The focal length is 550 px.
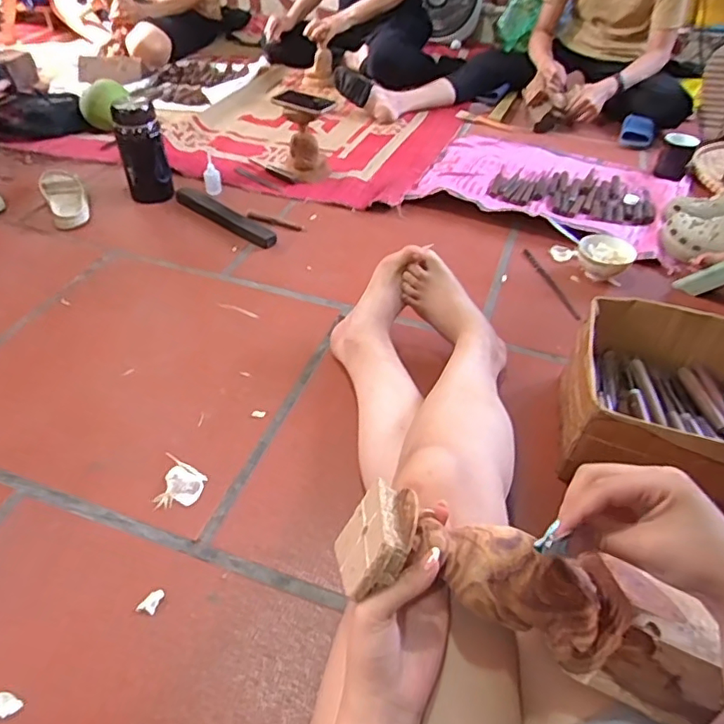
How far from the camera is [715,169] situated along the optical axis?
173.2 cm

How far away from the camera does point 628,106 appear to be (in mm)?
1800

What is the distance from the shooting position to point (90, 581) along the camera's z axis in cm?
64.0

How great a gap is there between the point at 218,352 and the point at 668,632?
0.73m

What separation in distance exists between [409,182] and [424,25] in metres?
1.05

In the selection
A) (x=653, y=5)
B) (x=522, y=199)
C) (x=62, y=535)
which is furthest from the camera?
(x=653, y=5)

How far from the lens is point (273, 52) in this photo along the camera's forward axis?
210.3 centimetres

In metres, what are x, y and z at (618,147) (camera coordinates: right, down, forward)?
(0.811, -0.680, 1.741)

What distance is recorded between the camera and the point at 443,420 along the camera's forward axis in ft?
1.94

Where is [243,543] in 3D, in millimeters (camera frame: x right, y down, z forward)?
(-147, 225, 680)

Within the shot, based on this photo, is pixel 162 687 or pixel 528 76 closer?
pixel 162 687

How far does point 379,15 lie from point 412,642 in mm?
2073

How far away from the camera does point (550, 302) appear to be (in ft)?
3.59

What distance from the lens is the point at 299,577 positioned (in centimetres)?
65.5

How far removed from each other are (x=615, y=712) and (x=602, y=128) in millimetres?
1824

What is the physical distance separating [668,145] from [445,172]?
0.63 m

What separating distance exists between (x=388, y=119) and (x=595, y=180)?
66.5cm

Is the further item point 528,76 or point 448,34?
point 448,34

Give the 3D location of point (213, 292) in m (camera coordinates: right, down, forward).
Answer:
(-0.287, -0.135, 1.062)

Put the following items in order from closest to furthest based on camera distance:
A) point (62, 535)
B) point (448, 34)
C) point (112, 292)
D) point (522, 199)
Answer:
point (62, 535), point (112, 292), point (522, 199), point (448, 34)

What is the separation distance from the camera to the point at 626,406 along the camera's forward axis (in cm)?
79.8

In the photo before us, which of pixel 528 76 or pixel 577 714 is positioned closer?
pixel 577 714

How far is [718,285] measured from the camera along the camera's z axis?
1.09 m
